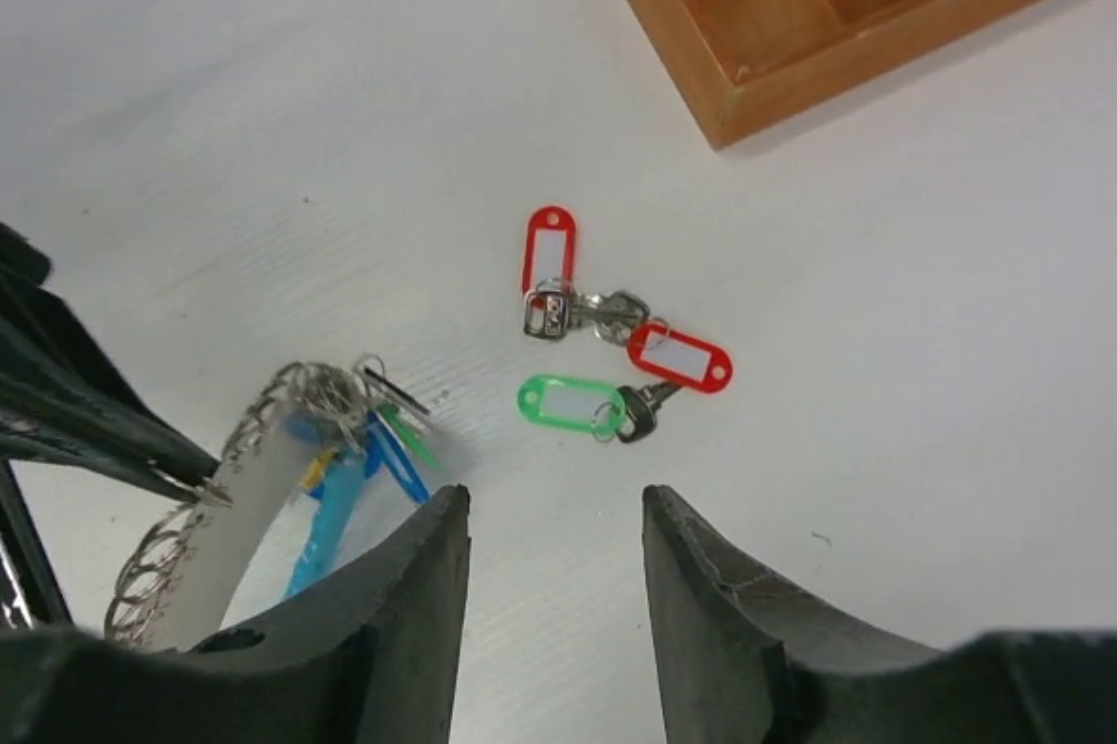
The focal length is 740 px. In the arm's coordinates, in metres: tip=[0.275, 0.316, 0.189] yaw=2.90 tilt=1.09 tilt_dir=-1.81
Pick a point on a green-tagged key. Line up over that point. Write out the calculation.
Green-tagged key: pixel (555, 402)
Spot straight below the gripper: (565, 533)
Error right in the image ≈ -0.004 m
Error up in the image ≈ 0.058 m
Image right, in the arm's axes = (cos(yaw), sin(yaw)) = (cos(2.90), sin(2.90)) = (-0.971, 0.239)
Image up, in the arm's axes = (-sin(yaw), cos(yaw)) = (-0.239, -0.971)
Move = error right · image right + error up · image up = -0.004 · (-0.971, 0.239) + 0.058 · (-0.239, -0.971) = (-0.010, -0.057) m
Goal = tip + move = (0.275, 0.316) + (-0.010, -0.057) = (0.265, 0.259) m
Distance to move = √((-0.010)² + (-0.057)²) = 0.058 m
Already lined up (within 0.02 m)? 0.058 ≥ 0.02, so no
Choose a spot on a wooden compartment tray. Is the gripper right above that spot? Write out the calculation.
Wooden compartment tray: pixel (762, 38)
Spot straight below the gripper: (565, 533)
Error right in the image ≈ 0.096 m
Error up in the image ≈ 0.236 m
Image right, in the arm's axes = (cos(yaw), sin(yaw)) = (cos(2.90), sin(2.90)) = (-0.971, 0.239)
Image up, in the arm's axes = (-sin(yaw), cos(yaw)) = (-0.239, -0.971)
Move = error right · image right + error up · image up = 0.096 · (-0.971, 0.239) + 0.236 · (-0.239, -0.971) = (-0.150, -0.206) m
Goal = tip + move = (0.275, 0.316) + (-0.150, -0.206) = (0.125, 0.110) m
Distance to move = √((-0.150)² + (-0.206)²) = 0.255 m
Lined up (within 0.02 m)? 0.255 ≥ 0.02, so no
